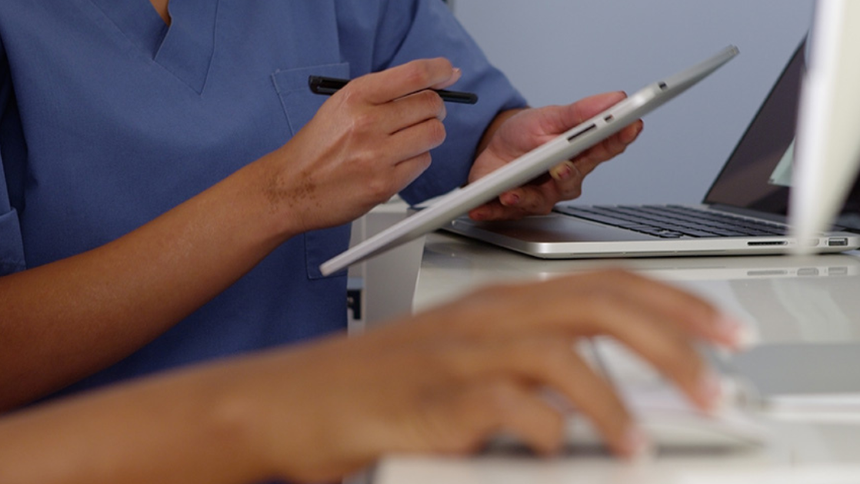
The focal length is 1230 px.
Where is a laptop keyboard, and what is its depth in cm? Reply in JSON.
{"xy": [672, 221], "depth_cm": 74.1}
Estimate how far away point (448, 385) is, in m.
0.362
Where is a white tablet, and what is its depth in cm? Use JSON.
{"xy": [530, 163], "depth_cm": 57.5}
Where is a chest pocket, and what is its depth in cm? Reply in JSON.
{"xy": [298, 118], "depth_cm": 78.8}
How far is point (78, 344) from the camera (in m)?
0.655
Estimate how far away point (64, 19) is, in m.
0.706
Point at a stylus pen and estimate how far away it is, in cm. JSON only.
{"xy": [341, 82], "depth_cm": 68.7}
